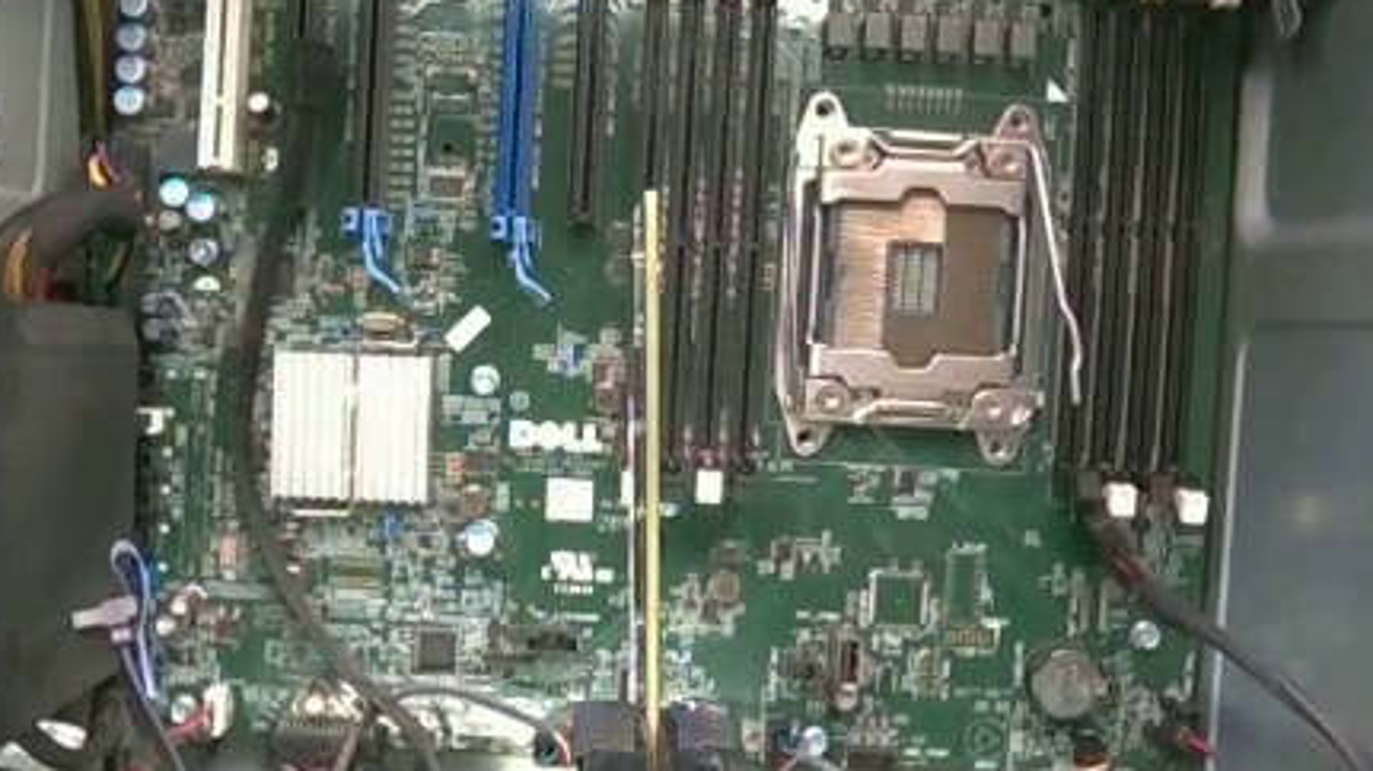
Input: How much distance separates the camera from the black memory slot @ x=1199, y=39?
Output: Depth: 360mm.
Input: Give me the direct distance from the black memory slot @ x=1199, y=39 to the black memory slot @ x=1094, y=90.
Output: Best guess: 34mm.
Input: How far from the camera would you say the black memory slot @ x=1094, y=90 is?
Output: It's about 360mm away.
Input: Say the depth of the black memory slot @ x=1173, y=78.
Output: It's roughly 360mm from the lens.
